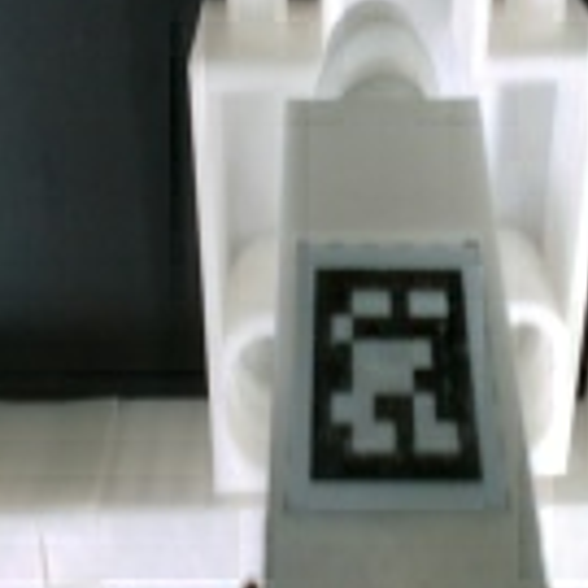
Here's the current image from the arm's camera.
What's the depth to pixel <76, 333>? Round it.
0.22 m
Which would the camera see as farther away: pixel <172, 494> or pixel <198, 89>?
Pixel <172, 494>
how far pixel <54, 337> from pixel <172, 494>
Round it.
0.05 m
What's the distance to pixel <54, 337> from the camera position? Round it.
0.22 m
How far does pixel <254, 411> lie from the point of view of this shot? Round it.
0.21 m
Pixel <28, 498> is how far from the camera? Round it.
0.20 m
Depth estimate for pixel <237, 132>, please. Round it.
0.20 m
